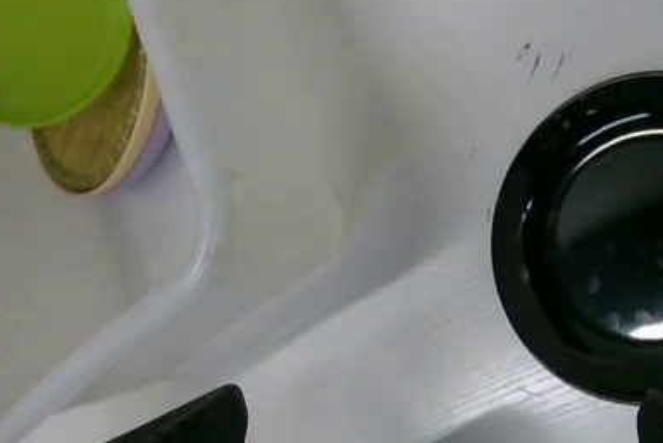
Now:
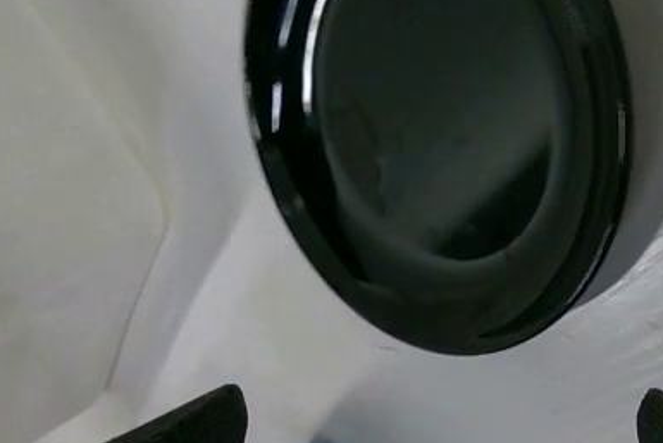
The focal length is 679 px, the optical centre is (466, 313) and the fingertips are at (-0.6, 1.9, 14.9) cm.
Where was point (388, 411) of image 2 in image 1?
[503, 441]
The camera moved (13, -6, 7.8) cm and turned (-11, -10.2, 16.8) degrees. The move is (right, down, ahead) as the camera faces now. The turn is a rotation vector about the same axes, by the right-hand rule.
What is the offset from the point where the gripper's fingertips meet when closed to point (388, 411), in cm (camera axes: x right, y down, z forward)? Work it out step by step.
In image 1: (503, 441)
Lens distortion: small
Corrected for the turn = (503, 441) rotated by (11, 10.2, -16.8) degrees = (641, 278)
Disparity in x = 641 - 388 = 253 px
Pixels from centre = 641 - 466 = 175 px
Depth = (focal length * move right - pixels from centre * move ahead) / disparity = (679 * 13 - 175 * 7.8) / 253 = (8827 - 1365) / 253 = 7462 / 253 = 29.5 cm
Right of the camera = (x - centre x) * depth / focal length = (388 - 466) * 29.5 / 679 = -3.4 cm
Down from the camera = (y - centre y) * depth / focal length = (411 - 313) * 29.5 / 679 = 4.3 cm
From the fingertips = (right, down, depth) - fingertips = (-3.4, 4.3, 29.5) - (-0.6, 1.9, 14.9) = (-2.8, 2.4, 14.6) cm
Between the fingers? no
